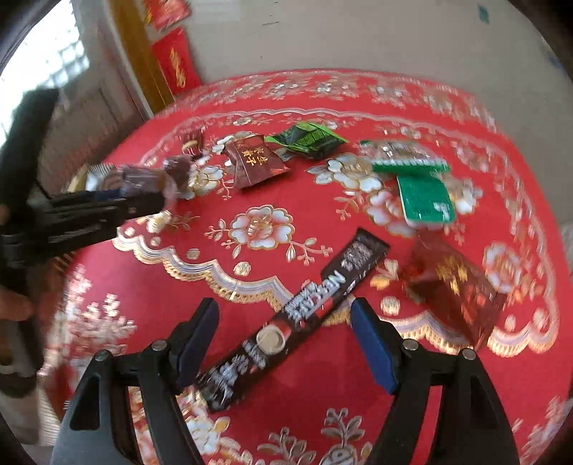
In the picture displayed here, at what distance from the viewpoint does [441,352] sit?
0.094 m

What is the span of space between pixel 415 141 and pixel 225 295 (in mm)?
253

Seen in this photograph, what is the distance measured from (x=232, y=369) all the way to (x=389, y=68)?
2.104ft

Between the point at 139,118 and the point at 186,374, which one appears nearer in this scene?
the point at 186,374

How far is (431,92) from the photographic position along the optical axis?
297mm

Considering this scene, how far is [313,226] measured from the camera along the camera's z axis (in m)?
0.161

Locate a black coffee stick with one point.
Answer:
(344, 275)

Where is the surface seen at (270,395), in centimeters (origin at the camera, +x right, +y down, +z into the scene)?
(-0.8, 8.6, 10.1)

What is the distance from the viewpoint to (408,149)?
0.478 feet

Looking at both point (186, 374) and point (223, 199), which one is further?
point (223, 199)

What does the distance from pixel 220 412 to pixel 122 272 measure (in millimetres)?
156

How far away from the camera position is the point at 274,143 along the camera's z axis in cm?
23.4

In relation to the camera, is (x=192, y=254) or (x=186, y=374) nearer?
(x=186, y=374)

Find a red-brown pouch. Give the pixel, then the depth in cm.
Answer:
(454, 286), 9.2 cm

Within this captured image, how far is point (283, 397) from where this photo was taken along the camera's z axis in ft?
0.327

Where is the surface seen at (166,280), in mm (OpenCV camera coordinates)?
(-94, 31, 156)

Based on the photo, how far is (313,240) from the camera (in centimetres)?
15.4

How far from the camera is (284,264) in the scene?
148mm

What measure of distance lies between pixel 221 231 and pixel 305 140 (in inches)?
4.50
